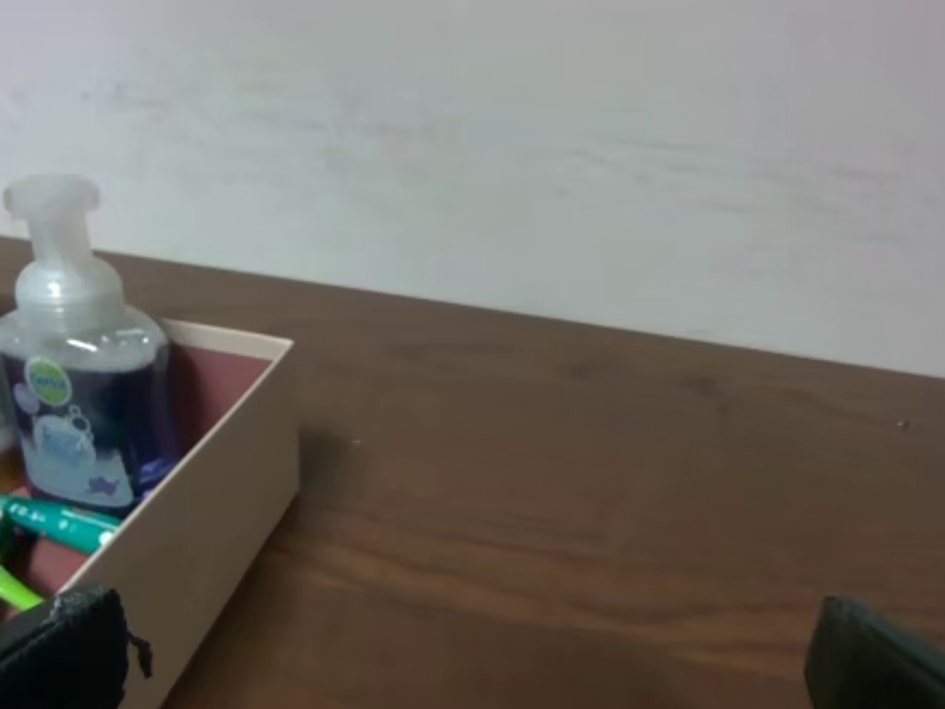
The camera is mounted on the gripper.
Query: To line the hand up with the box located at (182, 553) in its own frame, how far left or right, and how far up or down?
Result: left by 10.3 cm, down by 9.2 cm
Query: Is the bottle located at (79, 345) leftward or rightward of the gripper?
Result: left
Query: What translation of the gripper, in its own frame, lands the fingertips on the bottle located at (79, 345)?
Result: left by 15.9 cm, down by 3.4 cm, forward by 20.1 cm
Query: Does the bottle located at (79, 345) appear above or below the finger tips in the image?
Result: above
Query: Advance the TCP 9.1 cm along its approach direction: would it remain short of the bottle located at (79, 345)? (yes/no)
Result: yes
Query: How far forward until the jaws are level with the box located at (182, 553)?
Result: approx. 14.0 cm
